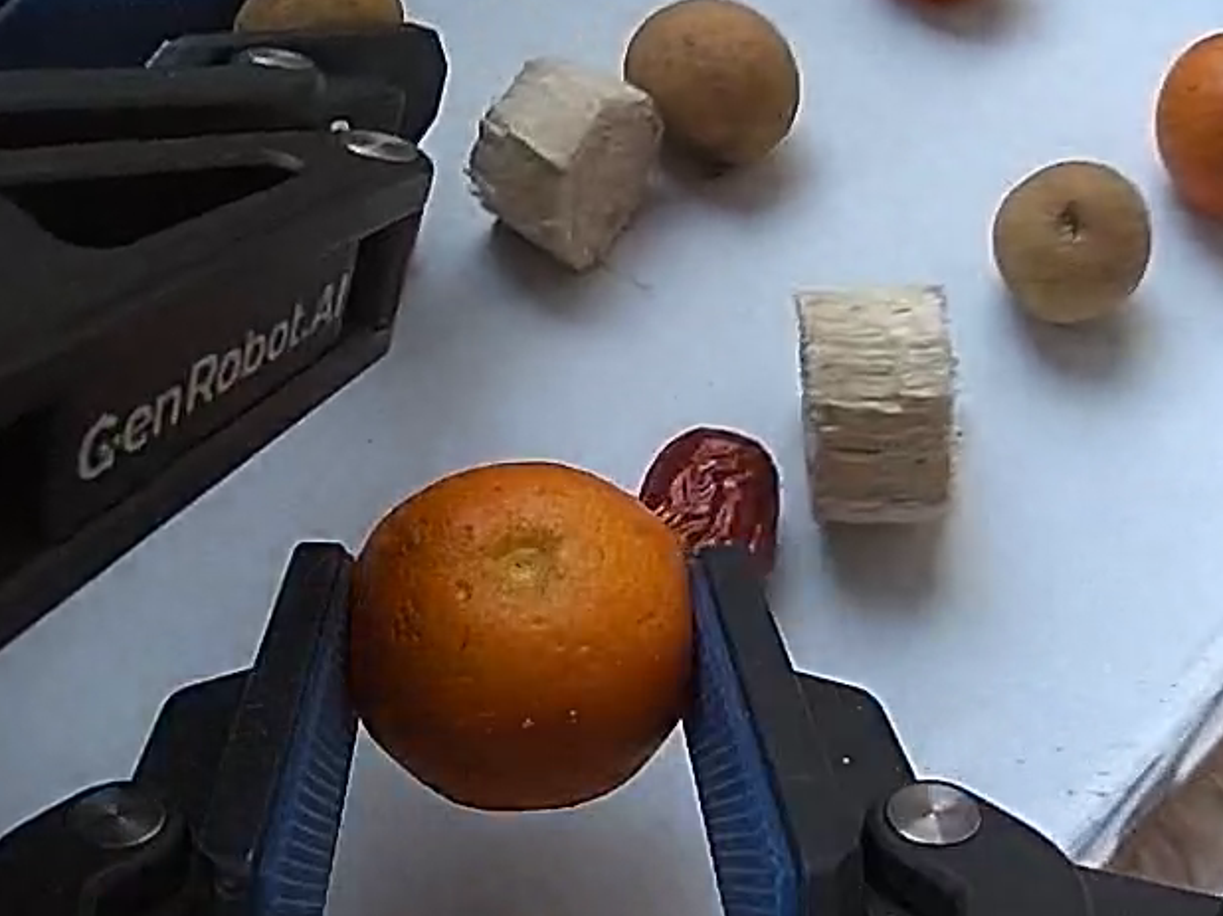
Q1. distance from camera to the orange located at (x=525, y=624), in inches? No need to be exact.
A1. It's 4 in away.

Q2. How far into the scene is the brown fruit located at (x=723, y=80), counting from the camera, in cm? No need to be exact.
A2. I'd say 18 cm.

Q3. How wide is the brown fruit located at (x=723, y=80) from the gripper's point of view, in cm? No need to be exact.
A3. 2 cm wide.

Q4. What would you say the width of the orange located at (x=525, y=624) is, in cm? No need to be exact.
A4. Around 3 cm, I'd say.

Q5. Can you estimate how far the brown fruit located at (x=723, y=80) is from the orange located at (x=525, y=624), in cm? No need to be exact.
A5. Somewhere around 11 cm.

